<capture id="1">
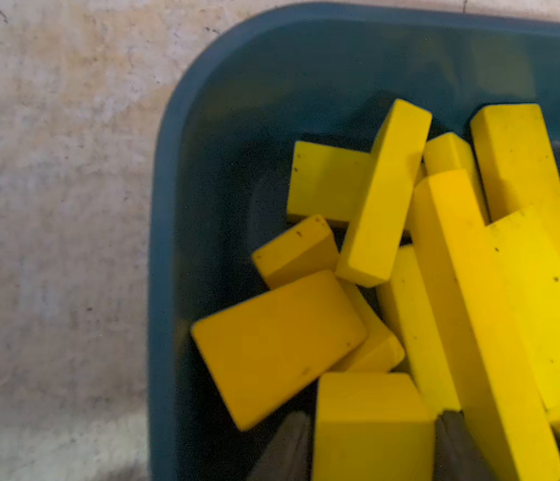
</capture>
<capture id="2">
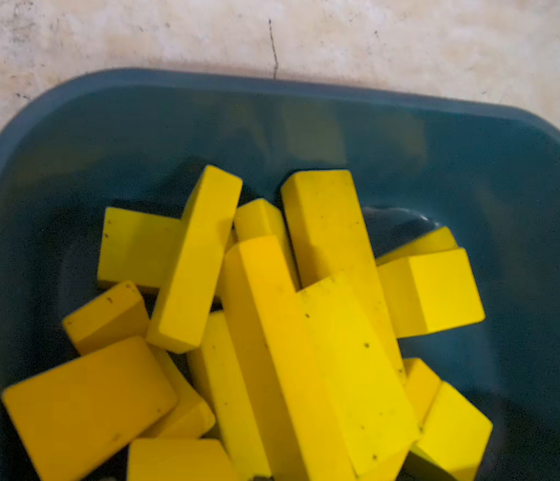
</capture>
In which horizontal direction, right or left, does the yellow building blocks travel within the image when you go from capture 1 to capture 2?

Left.

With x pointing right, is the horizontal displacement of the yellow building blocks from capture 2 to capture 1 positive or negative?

Positive.

